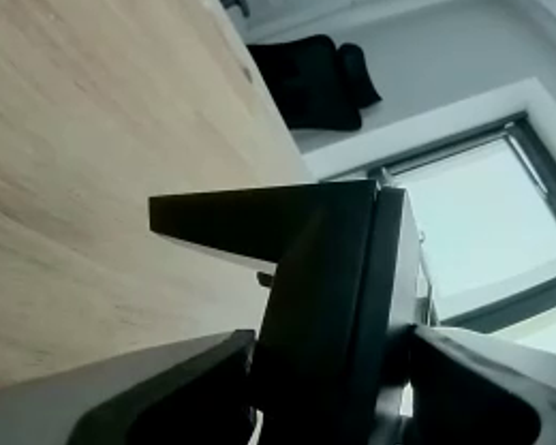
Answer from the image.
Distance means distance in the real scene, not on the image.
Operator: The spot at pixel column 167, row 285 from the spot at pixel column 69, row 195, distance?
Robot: Roughly 6.0 centimeters.
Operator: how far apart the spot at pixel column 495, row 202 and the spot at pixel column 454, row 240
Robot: Somewhere around 27.9 centimeters.
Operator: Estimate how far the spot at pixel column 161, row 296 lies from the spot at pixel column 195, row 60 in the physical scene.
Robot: It comes to 18.9 centimeters.
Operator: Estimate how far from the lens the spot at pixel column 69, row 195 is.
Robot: It's roughly 11.2 centimeters from the lens.
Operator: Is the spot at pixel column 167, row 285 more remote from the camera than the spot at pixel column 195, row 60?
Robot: nope
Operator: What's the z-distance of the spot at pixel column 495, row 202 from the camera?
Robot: Close to 132.0 centimeters.
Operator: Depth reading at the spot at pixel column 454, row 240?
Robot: Around 135.3 centimeters.
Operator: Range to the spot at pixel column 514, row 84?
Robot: Looks like 115.3 centimeters.
